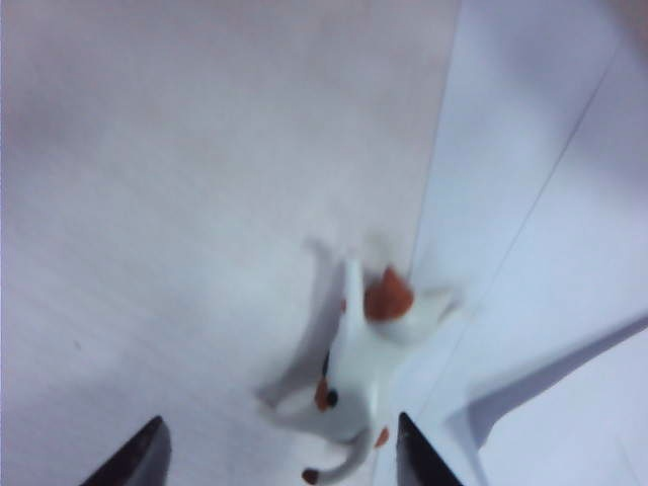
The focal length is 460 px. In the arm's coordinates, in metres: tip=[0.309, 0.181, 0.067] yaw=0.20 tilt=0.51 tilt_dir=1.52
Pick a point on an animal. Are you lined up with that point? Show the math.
Animal: pixel (360, 391)
Spot straight below the gripper: (283, 368)
Offset right in the picture ≈ 0.019 m
Offset up in the picture ≈ -0.002 m
Picture right, in the arm's axes = (cos(yaw), sin(yaw)) = (cos(0.20), sin(0.20)) = (0.980, 0.199)
Picture up, in the arm's axes = (-sin(yaw), cos(yaw)) = (-0.199, 0.980)
Move = offset right · picture right + offset up · picture up = 0.019 · (0.980, 0.199) + (-0.002) · (-0.199, 0.980) = (0.019, 0.002) m
Goal = tip + move = (0.309, 0.181) + (0.019, 0.002) = (0.328, 0.183) m
Distance to move = √(0.019² + 0.002²) = 0.019 m
Lined up (within 0.02 m)? 0.019 < 0.02, so yes
